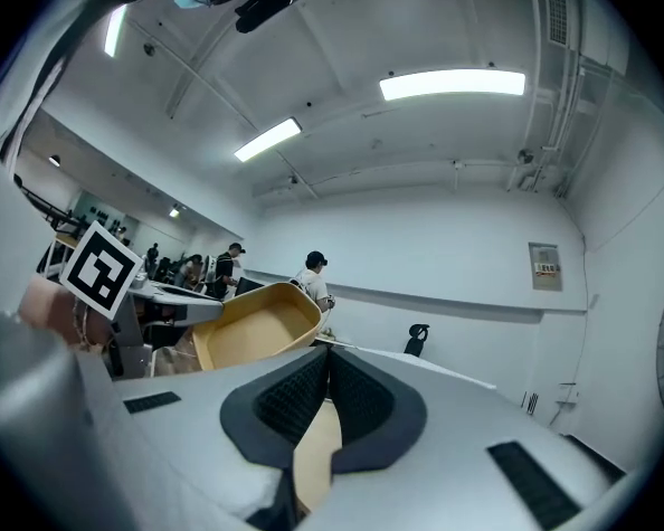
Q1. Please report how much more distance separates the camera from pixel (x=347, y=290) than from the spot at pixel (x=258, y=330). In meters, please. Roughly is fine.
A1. 2.1 metres.

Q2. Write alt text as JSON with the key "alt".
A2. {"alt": "Fisheye view from a gripper with dark textured fingers in a white room, with a tan bin, a black-and-white marker and people in the background"}

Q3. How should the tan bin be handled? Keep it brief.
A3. Grip its rim, keep it level

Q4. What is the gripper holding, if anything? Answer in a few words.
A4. A tan, tray-like object

